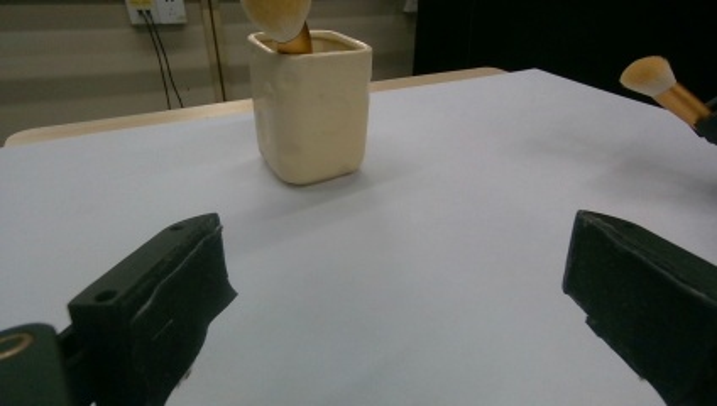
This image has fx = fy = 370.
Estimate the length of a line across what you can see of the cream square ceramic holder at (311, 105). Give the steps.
Real size: about 9.4 cm
Edges: (254, 109), (367, 106)
Size in the image = sqrt((367 - 254)^2 + (109 - 106)^2) = 113 px
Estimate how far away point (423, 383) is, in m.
0.179
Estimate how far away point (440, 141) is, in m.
0.409
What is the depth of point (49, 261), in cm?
23.1
